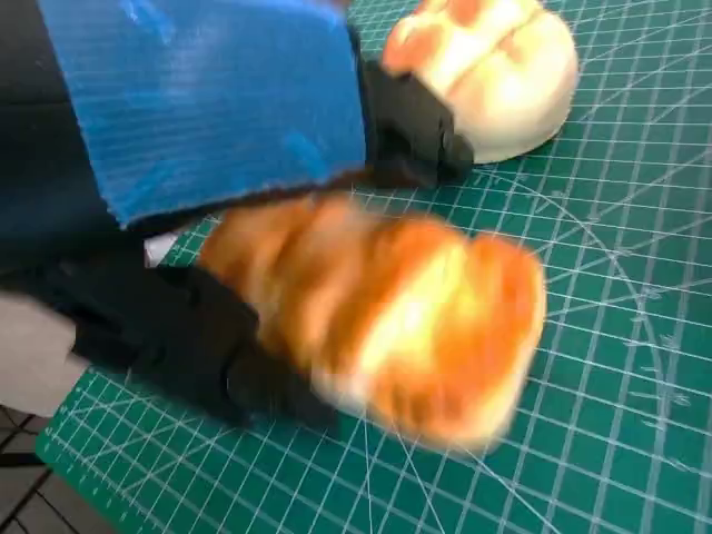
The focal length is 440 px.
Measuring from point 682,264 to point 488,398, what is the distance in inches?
3.12

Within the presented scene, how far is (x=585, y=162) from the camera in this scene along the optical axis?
15.8 cm

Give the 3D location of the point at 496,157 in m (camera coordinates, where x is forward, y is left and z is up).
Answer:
(0.168, -0.055, 0.044)

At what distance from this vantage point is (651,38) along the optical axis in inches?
7.04

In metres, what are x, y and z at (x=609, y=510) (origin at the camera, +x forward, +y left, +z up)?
(0.104, -0.061, -0.058)

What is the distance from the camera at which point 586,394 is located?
0.119m

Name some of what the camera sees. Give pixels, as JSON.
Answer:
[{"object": "bread roll", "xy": [413, 322]}]

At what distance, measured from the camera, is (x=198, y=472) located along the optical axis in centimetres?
15.0

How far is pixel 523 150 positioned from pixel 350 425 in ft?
0.392

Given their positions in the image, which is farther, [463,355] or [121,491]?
[121,491]

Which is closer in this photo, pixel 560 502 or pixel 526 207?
pixel 560 502

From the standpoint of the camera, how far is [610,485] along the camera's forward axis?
10.6cm

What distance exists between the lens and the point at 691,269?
126mm

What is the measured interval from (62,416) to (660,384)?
22.2cm

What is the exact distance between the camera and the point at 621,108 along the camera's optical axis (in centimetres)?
16.5

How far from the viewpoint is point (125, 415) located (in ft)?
0.574

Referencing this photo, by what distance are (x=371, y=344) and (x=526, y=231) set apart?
0.082 metres

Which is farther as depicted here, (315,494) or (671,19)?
(671,19)
